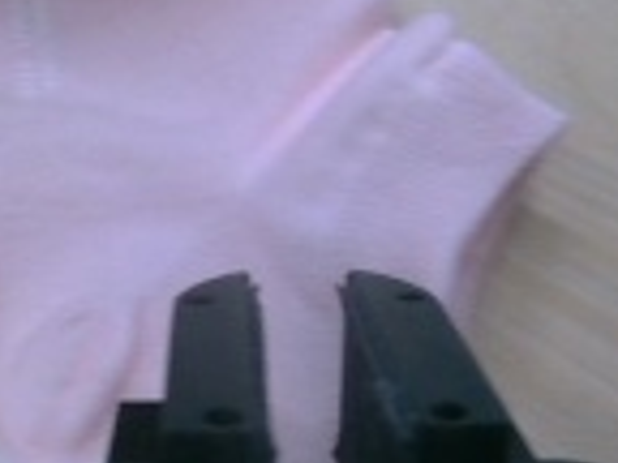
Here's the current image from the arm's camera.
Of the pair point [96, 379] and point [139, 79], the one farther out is point [139, 79].
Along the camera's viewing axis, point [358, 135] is 5.5 inches out.
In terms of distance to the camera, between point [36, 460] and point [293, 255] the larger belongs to point [293, 255].
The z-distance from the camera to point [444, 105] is 5.4 inches.
